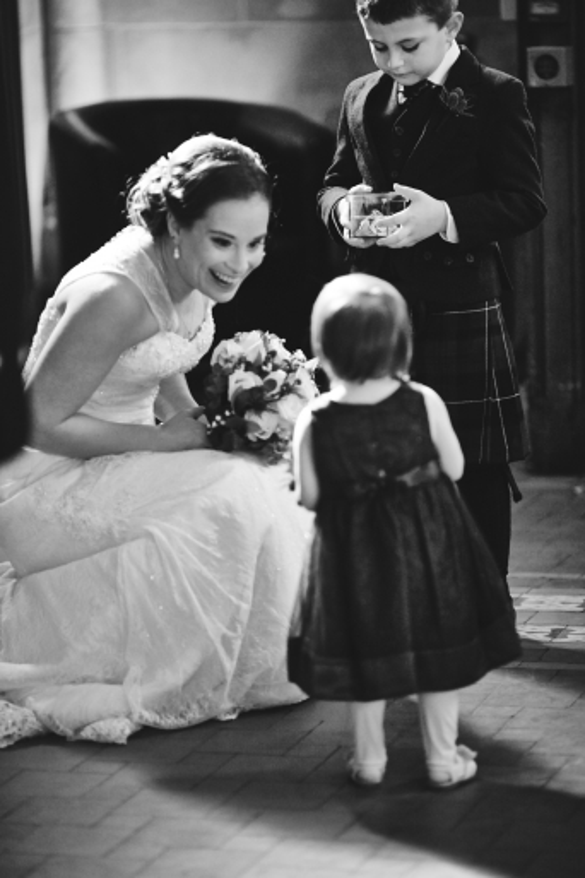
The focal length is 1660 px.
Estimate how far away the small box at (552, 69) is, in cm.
791.0
